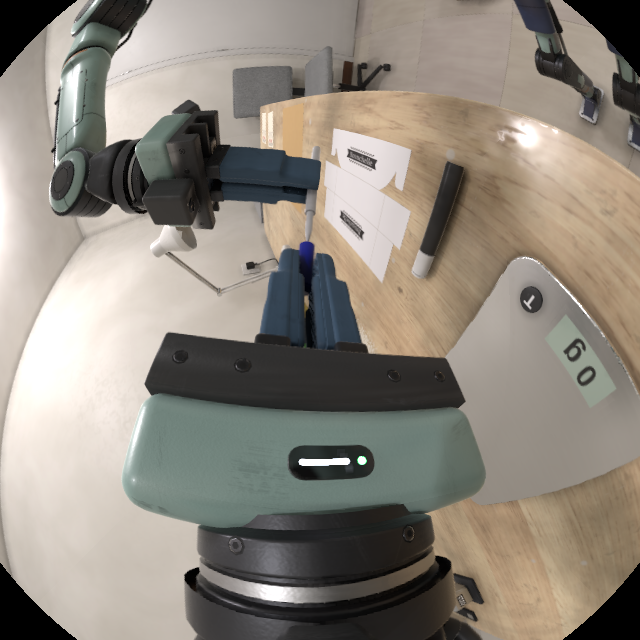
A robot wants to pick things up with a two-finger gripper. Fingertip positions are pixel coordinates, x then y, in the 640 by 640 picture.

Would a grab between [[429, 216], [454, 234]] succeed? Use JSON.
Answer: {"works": true}

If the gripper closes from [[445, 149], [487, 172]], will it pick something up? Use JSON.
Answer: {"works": false, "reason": "slips"}

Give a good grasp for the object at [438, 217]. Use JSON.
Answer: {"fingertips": [[425, 215], [457, 239]]}

